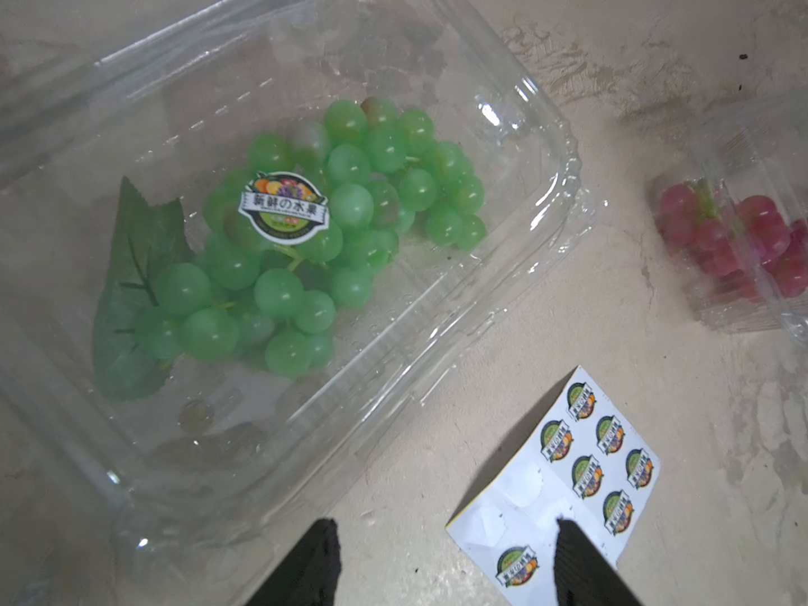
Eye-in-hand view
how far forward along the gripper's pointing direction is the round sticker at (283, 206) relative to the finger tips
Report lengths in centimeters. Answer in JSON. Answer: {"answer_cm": 5.5}
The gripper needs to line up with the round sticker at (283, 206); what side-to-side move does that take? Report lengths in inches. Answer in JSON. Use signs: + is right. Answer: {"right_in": -2.0}
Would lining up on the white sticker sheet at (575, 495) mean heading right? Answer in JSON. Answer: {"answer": true}
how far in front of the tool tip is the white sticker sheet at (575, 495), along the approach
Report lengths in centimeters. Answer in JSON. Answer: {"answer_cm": 8.0}
